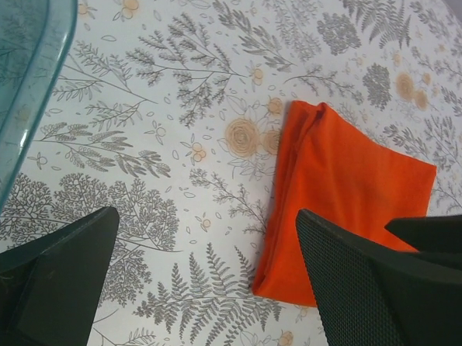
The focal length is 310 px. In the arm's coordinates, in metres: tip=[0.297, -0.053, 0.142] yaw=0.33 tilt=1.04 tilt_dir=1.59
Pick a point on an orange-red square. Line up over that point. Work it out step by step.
Orange-red square: at (345, 183)
Where the gripper would land: (138, 210)
Offset right in the image ~ 0.215 m
Offset up in the image ~ 0.029 m
Image right, in the arm's axes = (cos(yaw), sin(yaw)) = (cos(0.33), sin(0.33)) = (0.946, 0.324)
Image up, in the arm's axes = (-sin(yaw), cos(yaw)) = (-0.324, 0.946)
Move = offset right * image right + offset up * image up = 0.215 * (0.946, 0.324) + 0.029 * (-0.324, 0.946) = (0.194, 0.097) m
Target = tip + move = (0.297, -0.053) + (0.194, 0.097) = (0.491, 0.044) m
Distance to move = sqrt(0.194**2 + 0.097**2) = 0.217 m
Lined up to begin with (within 0.02 m)? 0.217 >= 0.02, so no
